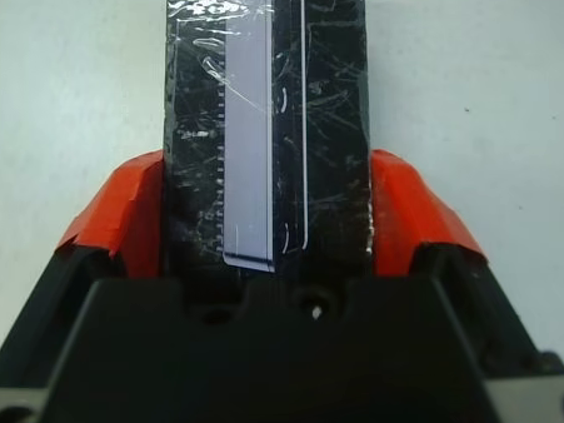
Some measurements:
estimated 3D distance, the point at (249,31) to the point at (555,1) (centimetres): 14.2
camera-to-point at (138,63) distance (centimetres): 13.5
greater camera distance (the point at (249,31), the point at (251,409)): point at (249,31)
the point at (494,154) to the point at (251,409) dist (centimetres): 13.1
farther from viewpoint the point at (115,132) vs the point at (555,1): point at (555,1)
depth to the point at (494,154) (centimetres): 13.8
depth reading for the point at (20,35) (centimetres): 13.4
